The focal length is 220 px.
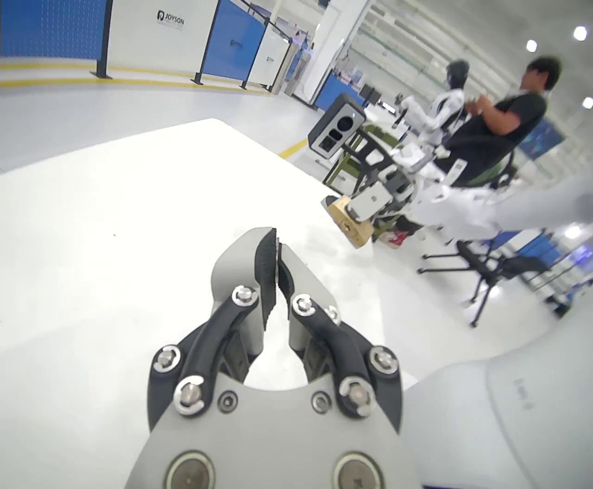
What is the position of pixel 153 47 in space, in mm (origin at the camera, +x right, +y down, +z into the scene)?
(-1295, -2037, 2100)

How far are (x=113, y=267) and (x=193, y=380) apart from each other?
9.67 inches

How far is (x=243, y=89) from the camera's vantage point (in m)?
3.96

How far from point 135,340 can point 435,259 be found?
3155 millimetres

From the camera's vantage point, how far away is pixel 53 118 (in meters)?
1.24

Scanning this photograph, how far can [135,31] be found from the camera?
71.93 inches

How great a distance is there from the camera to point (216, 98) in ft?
9.49

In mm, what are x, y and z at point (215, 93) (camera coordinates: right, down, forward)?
(-910, -2149, 3008)

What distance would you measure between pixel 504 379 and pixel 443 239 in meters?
3.83

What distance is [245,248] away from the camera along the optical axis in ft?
0.35

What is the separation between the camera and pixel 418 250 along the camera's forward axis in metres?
2.62

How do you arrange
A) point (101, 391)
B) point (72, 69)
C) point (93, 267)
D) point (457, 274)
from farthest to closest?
1. point (457, 274)
2. point (72, 69)
3. point (93, 267)
4. point (101, 391)

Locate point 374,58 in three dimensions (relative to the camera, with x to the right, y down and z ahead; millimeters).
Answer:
(1965, -3940, 4390)

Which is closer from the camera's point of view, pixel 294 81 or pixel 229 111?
pixel 229 111

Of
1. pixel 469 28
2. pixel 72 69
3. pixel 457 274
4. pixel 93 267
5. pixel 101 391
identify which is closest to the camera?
pixel 101 391

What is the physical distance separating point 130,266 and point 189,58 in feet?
11.14

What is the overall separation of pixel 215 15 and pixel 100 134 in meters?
2.36

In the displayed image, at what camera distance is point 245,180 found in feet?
1.68

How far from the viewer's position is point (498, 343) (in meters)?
2.01

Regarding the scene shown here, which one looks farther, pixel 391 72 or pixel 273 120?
pixel 391 72

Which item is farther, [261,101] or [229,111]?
[261,101]

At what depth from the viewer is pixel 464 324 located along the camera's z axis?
1.93m

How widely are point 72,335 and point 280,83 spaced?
18.446ft
